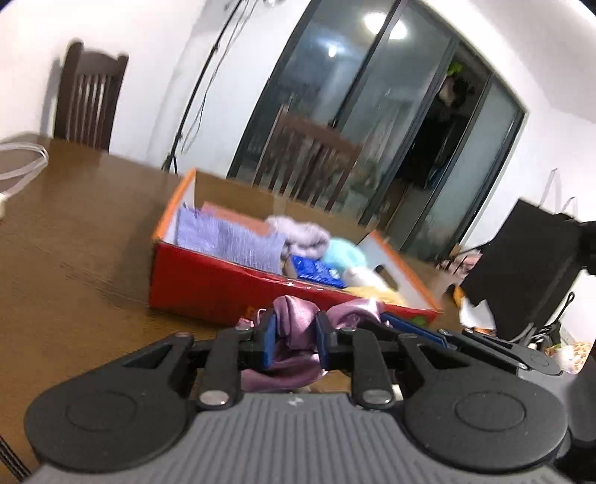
So how far away from us is the purple satin cloth in this picture? Give it in cm. Digits only.
13.9
For my depth test, please say which of the red box at pixel x=208, y=279 and the point at x=503, y=142 is the farther object.
point at x=503, y=142
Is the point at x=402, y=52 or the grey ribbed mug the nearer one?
no grey ribbed mug in this image
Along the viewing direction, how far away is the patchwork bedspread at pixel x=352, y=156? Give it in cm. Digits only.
not found
Point to the wooden table.
x=75, y=260
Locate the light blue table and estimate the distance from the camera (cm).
not in view
